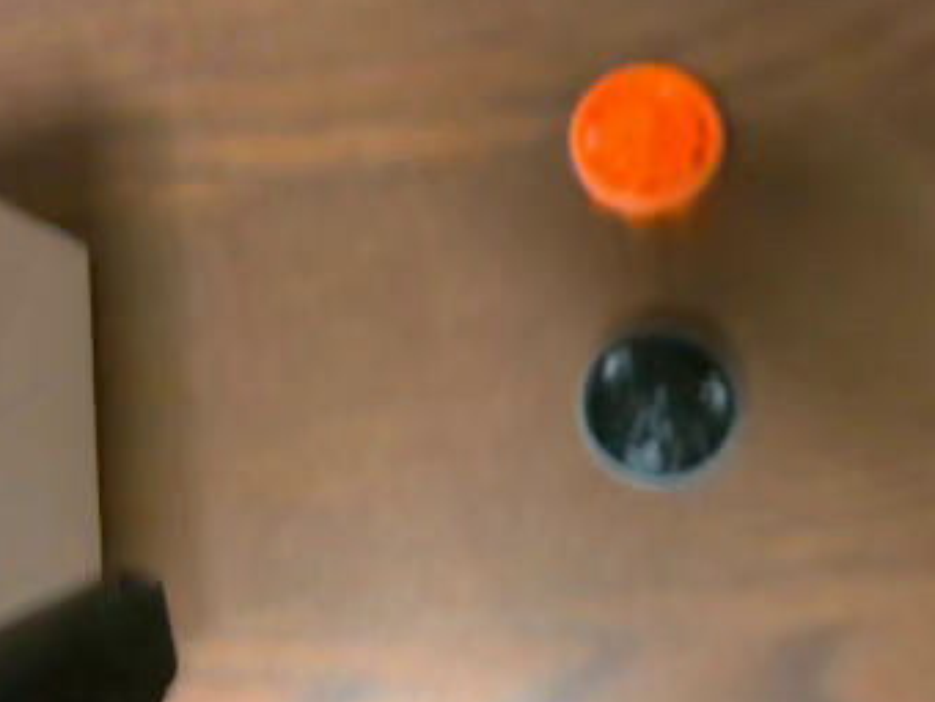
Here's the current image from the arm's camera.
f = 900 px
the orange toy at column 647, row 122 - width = 52 millimetres.
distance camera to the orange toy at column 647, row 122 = 307 millimetres.
